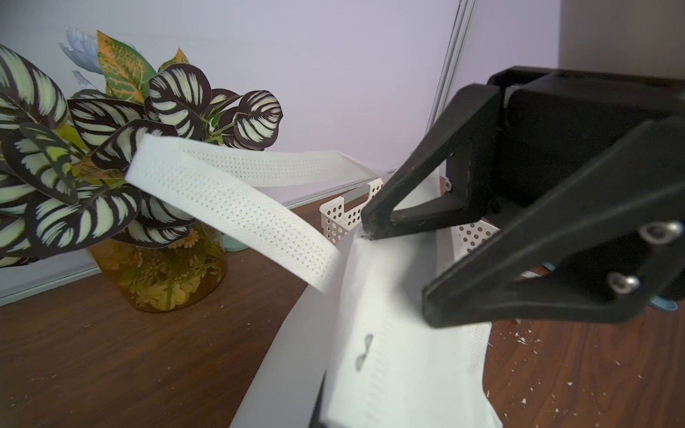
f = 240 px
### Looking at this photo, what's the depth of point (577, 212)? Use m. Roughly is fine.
0.06

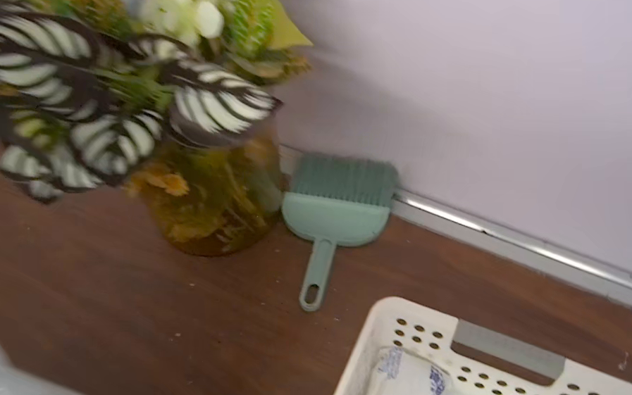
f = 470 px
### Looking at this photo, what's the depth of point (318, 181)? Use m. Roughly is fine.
0.55

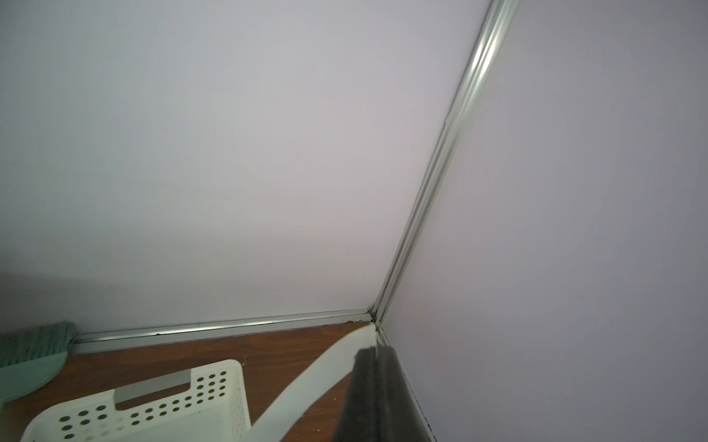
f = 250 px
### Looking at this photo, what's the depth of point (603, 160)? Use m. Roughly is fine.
0.32

